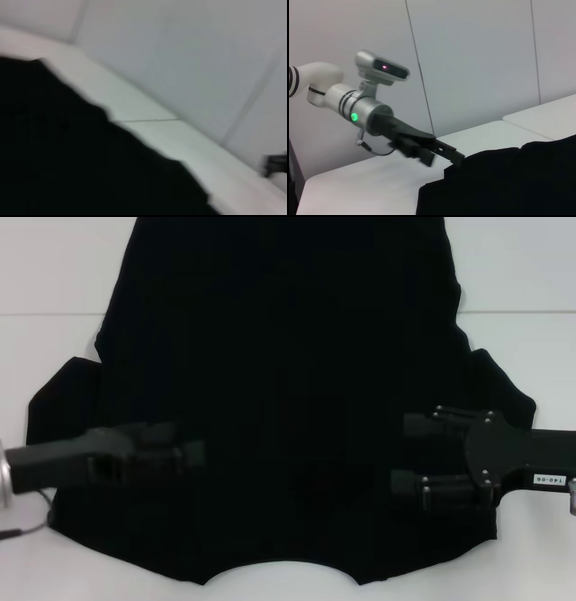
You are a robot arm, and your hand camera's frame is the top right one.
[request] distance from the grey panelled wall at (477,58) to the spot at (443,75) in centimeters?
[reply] 12.2 cm
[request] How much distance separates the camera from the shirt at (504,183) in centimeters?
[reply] 50.3 cm
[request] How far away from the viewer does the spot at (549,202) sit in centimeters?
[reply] 42.9 cm
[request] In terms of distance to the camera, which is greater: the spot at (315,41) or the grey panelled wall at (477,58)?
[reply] the grey panelled wall at (477,58)
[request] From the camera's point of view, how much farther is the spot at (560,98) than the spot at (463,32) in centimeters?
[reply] 13.0 cm
